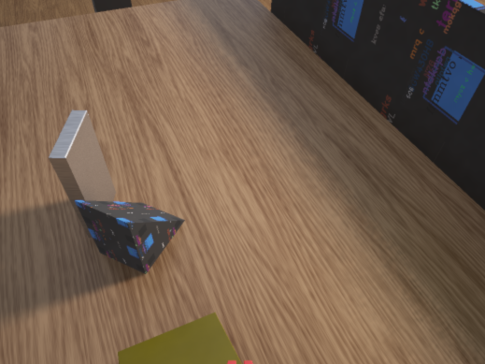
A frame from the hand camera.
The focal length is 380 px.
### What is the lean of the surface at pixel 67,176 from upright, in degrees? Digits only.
0

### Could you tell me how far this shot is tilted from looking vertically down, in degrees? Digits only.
43

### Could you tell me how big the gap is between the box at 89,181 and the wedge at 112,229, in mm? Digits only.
11

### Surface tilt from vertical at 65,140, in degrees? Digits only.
89

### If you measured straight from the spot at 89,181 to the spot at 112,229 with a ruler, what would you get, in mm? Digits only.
72

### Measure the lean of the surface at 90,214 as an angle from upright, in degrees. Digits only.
0

